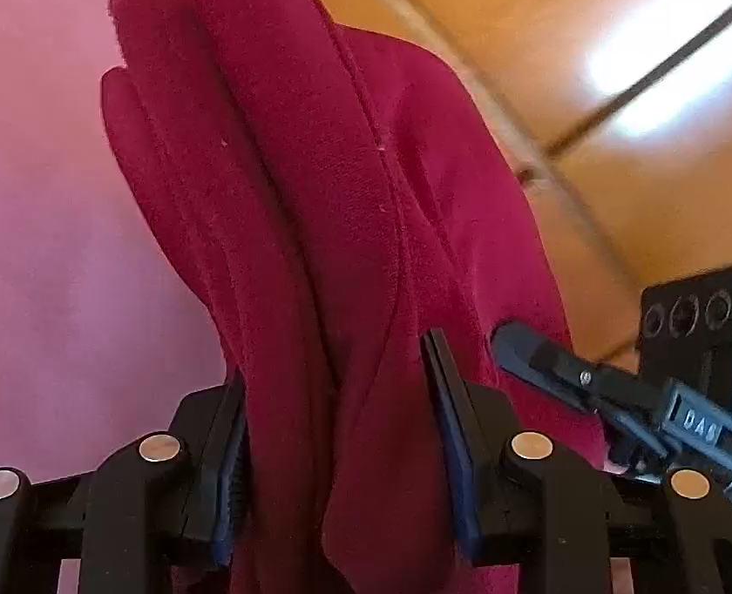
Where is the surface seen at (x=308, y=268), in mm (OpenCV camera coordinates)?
(-12, -6, 109)

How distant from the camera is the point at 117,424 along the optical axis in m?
0.180

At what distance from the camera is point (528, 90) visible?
1.672 feet

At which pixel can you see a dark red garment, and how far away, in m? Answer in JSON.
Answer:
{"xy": [294, 209], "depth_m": 0.111}

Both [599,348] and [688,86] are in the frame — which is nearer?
[688,86]

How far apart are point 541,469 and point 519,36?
1.625 ft

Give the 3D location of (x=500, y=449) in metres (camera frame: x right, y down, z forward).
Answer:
(0.023, 0.026, 0.087)

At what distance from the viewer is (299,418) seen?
0.096 meters

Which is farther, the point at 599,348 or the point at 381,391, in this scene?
the point at 599,348

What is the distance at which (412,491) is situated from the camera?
92 millimetres

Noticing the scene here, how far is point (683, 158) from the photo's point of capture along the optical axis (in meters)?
0.562

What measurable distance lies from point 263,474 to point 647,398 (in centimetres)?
15.6

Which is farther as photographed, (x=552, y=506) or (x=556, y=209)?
(x=556, y=209)

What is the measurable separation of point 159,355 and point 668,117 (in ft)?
1.908

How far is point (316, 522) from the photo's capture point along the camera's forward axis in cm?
9.5

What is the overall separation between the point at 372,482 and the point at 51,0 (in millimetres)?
338

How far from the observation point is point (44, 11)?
0.249 meters

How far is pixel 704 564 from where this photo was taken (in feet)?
0.181
